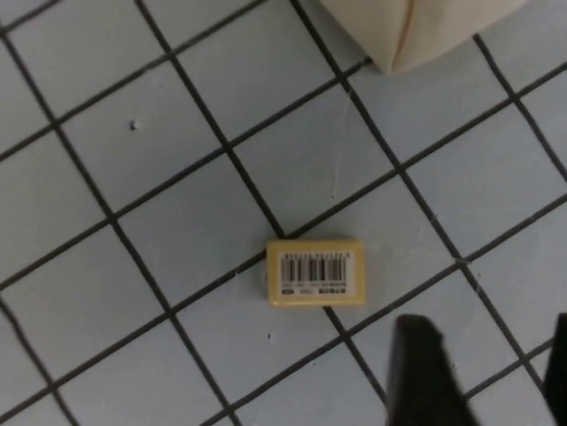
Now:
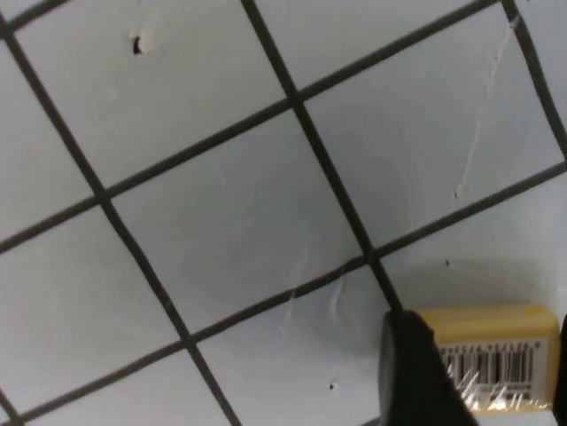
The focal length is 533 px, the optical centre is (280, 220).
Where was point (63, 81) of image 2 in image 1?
[89, 149]
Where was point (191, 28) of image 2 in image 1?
[163, 113]
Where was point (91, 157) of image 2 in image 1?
[106, 193]
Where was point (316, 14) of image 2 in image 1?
[235, 99]
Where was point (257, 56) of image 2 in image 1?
[202, 124]
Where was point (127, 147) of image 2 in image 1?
[127, 185]
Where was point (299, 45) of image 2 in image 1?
[226, 116]
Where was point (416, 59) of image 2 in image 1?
[296, 118]
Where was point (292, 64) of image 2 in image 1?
[224, 127]
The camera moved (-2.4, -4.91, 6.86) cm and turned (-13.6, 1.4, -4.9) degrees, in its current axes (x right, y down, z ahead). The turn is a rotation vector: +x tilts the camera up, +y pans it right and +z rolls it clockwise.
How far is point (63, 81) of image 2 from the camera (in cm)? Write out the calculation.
In image 1: (89, 149)
Lens distortion: small
Without the rotation = (89, 149) rotated by (13.6, -1.4, 4.9) degrees = (74, -6)
Shift in y = -6 − 81 = -87 px
Pixels from centre = -6 − 220 = -226 px
Depth = (focal length × move down − pixels from centre × move ahead) / shift = (533 × (-4.91) − (-226) × 6.86) / (-87) = (-2617.03 − (-1550.36)) / (-87) = -1066.67 / (-87) = 12.3 cm
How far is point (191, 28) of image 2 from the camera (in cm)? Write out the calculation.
In image 1: (163, 113)
Lens distortion: small
Without the rotation = (163, 113) rotated by (13.6, -1.4, 4.9) degrees = (155, -40)
Shift in y = -40 − 28 = -68 px
Pixels from centre = -40 − 220 = -260 px
Depth = (focal length × move down − pixels from centre × move ahead) / shift = (533 × (-4.91) − (-260) × 6.86) / (-68) = (-2617.03 − (-1783.6)) / (-68) = -833.43 / (-68) = 12.3 cm
